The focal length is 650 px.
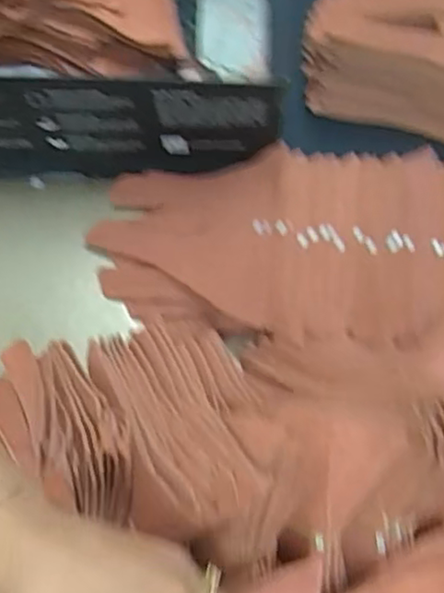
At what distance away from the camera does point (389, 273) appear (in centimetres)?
55.7

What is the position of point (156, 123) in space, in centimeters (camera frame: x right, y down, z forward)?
(-5.7, -15.1, 56.5)

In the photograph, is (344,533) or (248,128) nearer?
(344,533)

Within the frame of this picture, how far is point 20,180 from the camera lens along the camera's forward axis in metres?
0.65

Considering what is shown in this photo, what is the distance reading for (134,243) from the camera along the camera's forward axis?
1.991 feet

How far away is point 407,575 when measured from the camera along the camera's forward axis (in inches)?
16.27

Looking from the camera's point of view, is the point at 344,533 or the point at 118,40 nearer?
the point at 344,533

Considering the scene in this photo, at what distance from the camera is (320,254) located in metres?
0.55

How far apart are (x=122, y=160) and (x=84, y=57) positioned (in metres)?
0.11

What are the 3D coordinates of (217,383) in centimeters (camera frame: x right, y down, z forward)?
(-0.3, 6.2, 46.7)

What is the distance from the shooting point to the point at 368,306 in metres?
0.54

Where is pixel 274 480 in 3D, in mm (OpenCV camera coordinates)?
(32, 112, 397)

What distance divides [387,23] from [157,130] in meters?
0.23

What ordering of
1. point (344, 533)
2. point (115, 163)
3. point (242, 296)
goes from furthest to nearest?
point (115, 163) > point (242, 296) > point (344, 533)

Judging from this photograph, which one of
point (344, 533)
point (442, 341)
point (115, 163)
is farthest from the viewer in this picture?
point (115, 163)

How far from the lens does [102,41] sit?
60.5 centimetres

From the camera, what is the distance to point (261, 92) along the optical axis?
516 mm

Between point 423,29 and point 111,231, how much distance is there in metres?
0.34

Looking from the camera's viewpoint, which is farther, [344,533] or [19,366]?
[19,366]

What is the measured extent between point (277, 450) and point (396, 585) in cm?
11.7

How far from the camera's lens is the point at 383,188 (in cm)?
58.1

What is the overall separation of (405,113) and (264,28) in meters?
0.18

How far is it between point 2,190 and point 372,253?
370 mm
